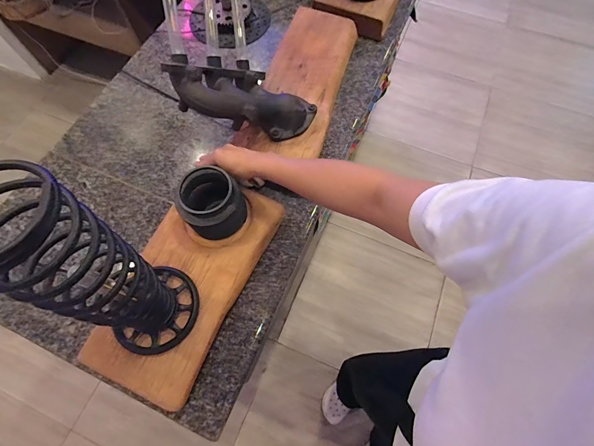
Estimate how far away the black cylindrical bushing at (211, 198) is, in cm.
54.9
